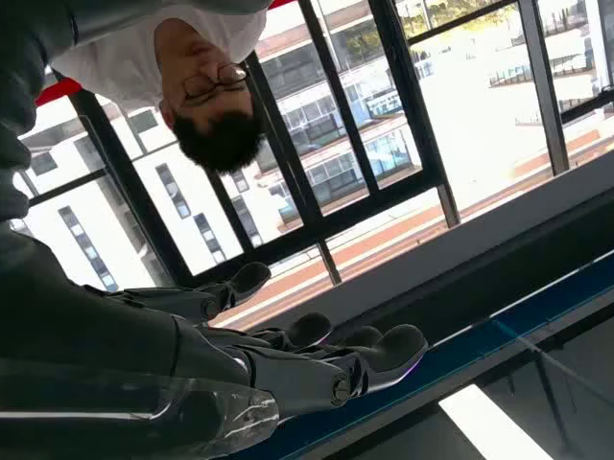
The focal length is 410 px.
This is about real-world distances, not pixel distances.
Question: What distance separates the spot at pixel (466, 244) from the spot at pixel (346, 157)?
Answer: They're about 3.9 ft apart.

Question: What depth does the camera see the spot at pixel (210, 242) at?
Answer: The camera is 11.4 ft from the spot at pixel (210, 242).

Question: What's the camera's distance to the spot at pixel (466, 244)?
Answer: Around 10.9 ft.

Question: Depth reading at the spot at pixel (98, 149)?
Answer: 10.4 ft or so.

